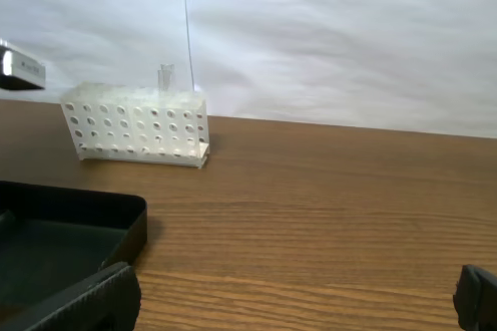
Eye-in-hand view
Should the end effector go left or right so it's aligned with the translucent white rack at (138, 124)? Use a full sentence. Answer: The translucent white rack at (138, 124) lies to the gripper's left.
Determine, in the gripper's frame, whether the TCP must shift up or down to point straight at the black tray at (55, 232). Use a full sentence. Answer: In the gripper's frame, the vertical direction toward the black tray at (55, 232) is down.
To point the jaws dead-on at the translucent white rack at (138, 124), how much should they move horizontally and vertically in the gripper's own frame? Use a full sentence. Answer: The sideways and vertical offset from the gripper's axis to the translucent white rack at (138, 124) is 21.8 cm to the left and 6.5 cm down.
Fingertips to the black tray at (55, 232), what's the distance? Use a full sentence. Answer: Right now, the black tray at (55, 232) is 34.9 cm from the gripper tips.
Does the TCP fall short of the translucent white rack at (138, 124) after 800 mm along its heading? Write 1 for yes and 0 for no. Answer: 0
